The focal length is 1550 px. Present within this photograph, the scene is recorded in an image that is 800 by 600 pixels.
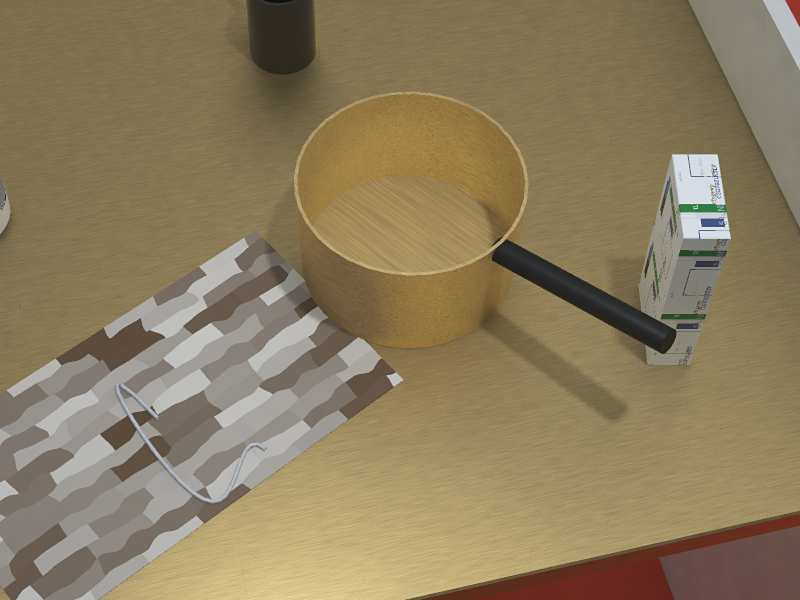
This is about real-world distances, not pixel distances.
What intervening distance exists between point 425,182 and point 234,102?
0.696 ft

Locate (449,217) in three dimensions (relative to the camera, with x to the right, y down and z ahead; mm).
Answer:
(46, -77, 1438)

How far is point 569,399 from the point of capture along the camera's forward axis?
133.6cm

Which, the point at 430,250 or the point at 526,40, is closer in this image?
the point at 430,250

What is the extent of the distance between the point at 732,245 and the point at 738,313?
76 mm

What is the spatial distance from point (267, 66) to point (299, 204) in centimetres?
28.2

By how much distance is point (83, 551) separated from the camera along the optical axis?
4.088ft

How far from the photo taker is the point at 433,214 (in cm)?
144.0

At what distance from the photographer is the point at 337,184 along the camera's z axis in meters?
1.434

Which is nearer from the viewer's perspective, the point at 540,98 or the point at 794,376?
the point at 794,376

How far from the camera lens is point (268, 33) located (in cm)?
149.6

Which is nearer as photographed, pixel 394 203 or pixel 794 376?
pixel 794 376

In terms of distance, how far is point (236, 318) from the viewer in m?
1.375

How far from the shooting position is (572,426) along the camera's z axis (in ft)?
4.333

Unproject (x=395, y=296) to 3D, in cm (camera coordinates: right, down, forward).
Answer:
(-0.4, -0.3, 129.3)

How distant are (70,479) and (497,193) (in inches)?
17.99

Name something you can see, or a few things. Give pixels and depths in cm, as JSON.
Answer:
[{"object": "box", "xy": [685, 253], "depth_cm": 122.0}]

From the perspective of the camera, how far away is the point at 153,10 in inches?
62.49
